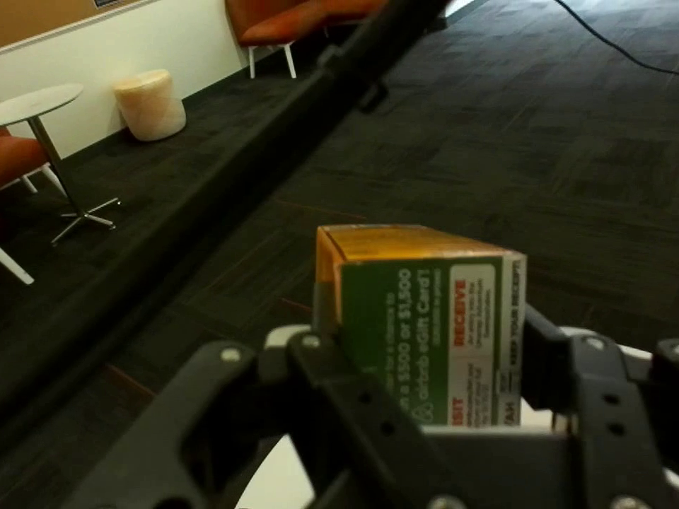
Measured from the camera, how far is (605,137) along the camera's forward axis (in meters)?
2.66

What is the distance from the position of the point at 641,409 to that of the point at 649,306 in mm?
1820

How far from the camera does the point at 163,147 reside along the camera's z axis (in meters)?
4.00

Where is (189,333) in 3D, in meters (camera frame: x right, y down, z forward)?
(-0.597, 0.313, 2.032)

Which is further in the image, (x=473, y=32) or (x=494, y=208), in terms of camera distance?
(x=473, y=32)

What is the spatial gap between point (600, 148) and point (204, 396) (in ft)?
9.32

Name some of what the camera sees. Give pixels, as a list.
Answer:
- box (401,244)

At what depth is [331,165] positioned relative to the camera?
3075 mm

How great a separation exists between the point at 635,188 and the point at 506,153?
0.68 m

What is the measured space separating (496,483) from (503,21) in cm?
550.6

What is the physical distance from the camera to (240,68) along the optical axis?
206.78 inches

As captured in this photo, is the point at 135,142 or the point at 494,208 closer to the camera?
the point at 494,208

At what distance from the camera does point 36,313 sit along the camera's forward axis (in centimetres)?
238.3

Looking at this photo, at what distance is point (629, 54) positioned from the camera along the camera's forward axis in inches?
139.58

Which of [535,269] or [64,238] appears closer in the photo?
[535,269]

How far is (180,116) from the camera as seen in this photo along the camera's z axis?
14.001 feet

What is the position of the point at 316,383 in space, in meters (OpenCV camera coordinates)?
(-0.005, 0.026, 0.104)

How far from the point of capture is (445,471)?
7.7 cm
